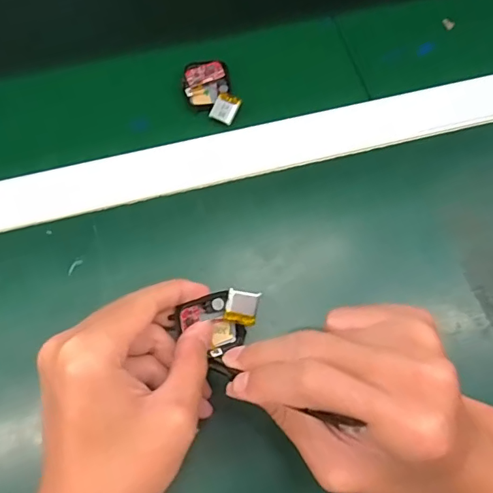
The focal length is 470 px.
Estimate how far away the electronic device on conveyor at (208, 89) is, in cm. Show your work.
Endpoints: (218, 60), (218, 122)
Real span ≈ 5.0 cm
Span in the image = 122 − 60 = 62 px
Distance from the camera = focal length × real span / span in the image = 470 × 5.0 / 62 = 37.9 cm
